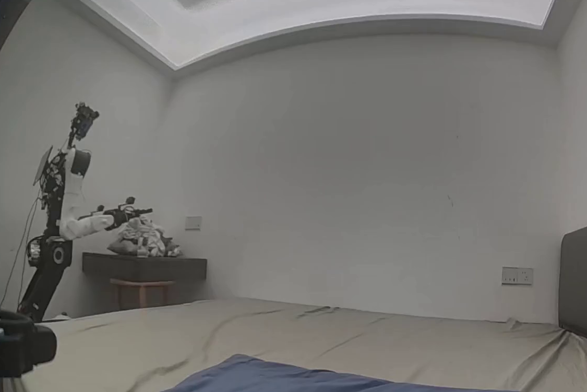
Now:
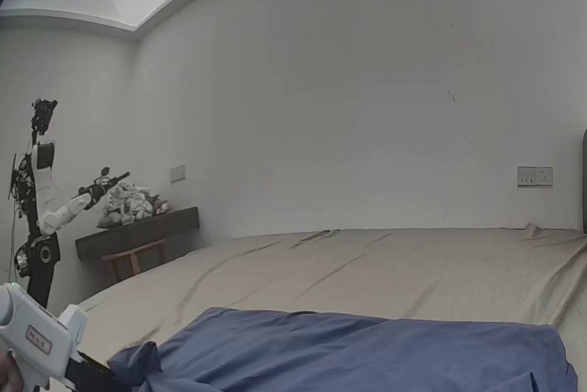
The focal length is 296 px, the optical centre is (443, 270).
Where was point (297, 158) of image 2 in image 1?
[309, 236]
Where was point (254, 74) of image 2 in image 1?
[280, 150]
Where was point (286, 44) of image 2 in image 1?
[313, 129]
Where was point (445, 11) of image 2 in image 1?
[452, 122]
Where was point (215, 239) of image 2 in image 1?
[220, 294]
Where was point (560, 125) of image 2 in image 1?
[542, 231]
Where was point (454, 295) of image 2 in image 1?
[444, 371]
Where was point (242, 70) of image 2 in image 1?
[270, 144]
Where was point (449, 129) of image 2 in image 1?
[446, 230]
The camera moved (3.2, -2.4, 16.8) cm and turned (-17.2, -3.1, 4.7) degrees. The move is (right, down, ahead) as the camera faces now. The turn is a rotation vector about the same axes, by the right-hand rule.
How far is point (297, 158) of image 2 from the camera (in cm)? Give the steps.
In image 1: (309, 236)
Lens distortion: too large to triangulate
Estimated depth ≈ 133.6 cm
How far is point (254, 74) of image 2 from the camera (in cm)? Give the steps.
In image 1: (280, 150)
Lens distortion: too large to triangulate
Estimated depth ≈ 118.7 cm
